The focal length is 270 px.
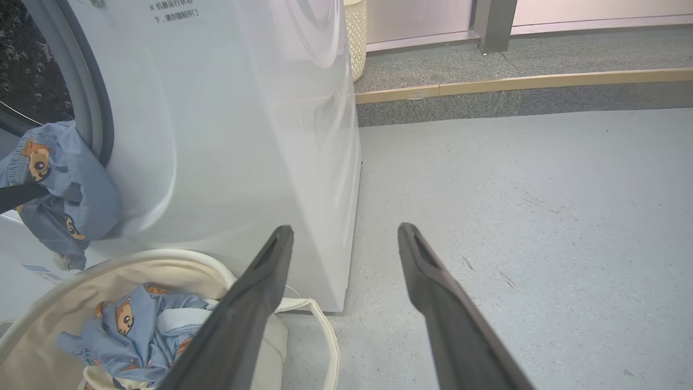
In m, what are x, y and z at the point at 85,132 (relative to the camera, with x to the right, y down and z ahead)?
(-0.243, -0.058, 0.244)

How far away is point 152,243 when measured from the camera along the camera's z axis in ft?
1.108

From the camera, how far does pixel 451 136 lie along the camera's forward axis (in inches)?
31.35

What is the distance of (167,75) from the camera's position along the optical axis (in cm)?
17.9

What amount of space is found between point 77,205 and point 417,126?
2.690ft

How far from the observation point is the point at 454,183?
647 mm

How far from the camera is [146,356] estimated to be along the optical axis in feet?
0.969

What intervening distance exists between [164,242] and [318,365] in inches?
11.00

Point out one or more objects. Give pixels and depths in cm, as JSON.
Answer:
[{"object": "washing machine", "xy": [244, 136], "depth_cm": 20.7}]

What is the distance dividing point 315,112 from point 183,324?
0.982ft

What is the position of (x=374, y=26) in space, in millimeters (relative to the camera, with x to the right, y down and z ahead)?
(119, -648, 1033)

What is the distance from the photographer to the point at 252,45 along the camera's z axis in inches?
6.60

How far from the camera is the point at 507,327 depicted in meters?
0.402

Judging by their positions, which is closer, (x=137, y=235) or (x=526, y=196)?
(x=137, y=235)

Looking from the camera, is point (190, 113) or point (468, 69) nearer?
point (190, 113)

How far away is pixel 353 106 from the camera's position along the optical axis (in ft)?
2.024

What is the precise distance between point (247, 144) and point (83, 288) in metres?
0.334

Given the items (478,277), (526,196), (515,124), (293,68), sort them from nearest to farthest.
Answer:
(293,68), (478,277), (526,196), (515,124)
